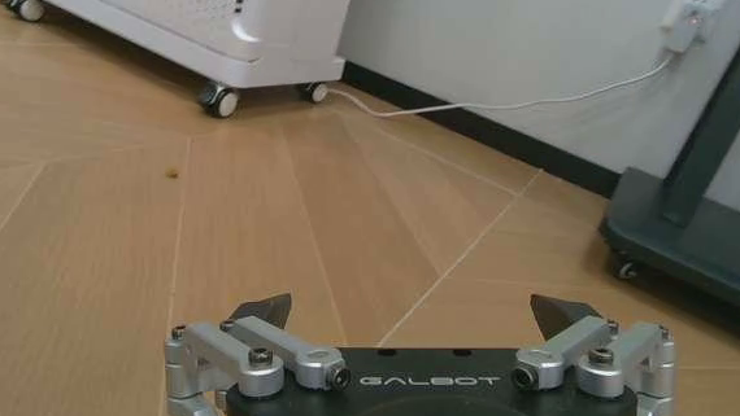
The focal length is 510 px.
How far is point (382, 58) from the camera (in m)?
1.248
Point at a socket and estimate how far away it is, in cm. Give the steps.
Pixel: (706, 1)
Opposite edges: (673, 0), (715, 21)
Size in the image = sqrt((715 - 673)**2 + (21 - 0)**2) = 47 px
Physical size ~ 8.2 cm
Distance from the camera = focal length * physical size / size in the image = 510 * 8.2 / 47 = 89.0 cm
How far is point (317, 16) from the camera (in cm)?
89.4
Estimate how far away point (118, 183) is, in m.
0.549
